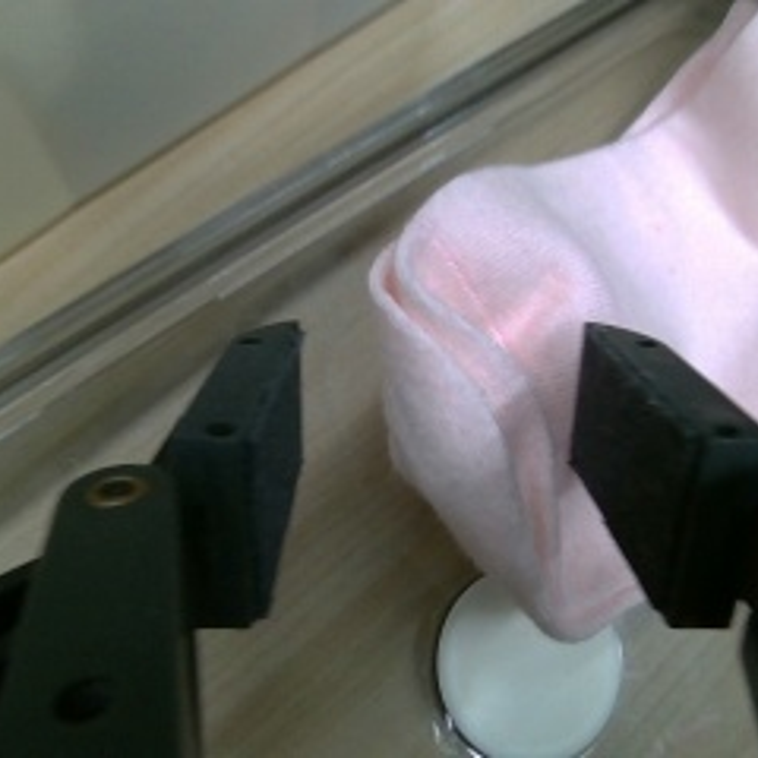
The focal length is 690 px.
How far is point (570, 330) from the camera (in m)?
0.109
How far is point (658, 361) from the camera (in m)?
0.086
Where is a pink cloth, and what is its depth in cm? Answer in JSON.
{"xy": [750, 235], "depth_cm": 13.3}
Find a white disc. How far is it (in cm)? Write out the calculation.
Location: (525, 686)
Edges: (437, 647), (607, 715)
Size in the image = sqrt((607 - 437)**2 + (715 - 647)**2) = 183 px
Physical size ~ 3.4 cm
Depth = focal length * physical size / size in the image = 690 * 3.4 / 183 = 12.8 cm
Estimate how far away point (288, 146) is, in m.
0.147
